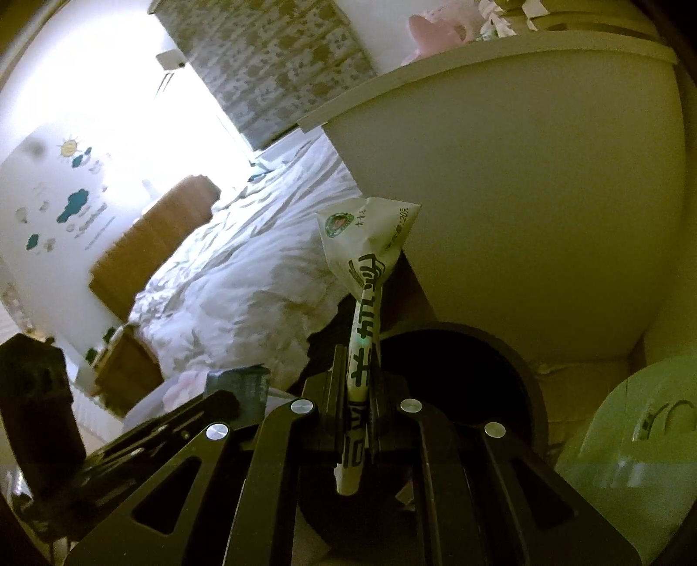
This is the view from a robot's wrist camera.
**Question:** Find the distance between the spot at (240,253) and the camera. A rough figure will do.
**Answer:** 996 millimeters

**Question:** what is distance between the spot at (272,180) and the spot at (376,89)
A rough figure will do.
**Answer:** 1783 millimeters

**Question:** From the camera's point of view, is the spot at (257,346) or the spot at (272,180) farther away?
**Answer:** The spot at (272,180)

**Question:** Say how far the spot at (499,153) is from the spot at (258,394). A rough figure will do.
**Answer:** 378 millimeters

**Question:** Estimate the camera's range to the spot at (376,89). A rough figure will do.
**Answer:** 275 millimeters

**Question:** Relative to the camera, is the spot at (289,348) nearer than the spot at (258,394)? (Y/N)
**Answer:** N

